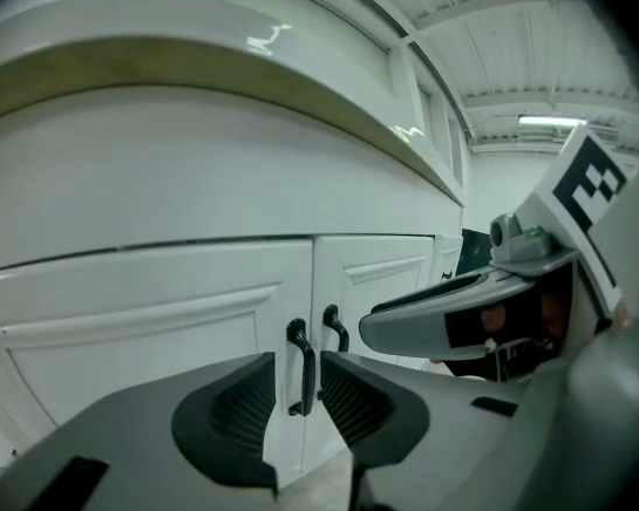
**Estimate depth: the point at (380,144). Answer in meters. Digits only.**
0.163

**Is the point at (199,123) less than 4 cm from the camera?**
No.

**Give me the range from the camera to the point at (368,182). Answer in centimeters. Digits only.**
16.4

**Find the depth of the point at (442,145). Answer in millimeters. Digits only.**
1879

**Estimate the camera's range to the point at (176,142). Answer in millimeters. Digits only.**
63

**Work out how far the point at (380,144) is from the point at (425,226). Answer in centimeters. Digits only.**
17.2

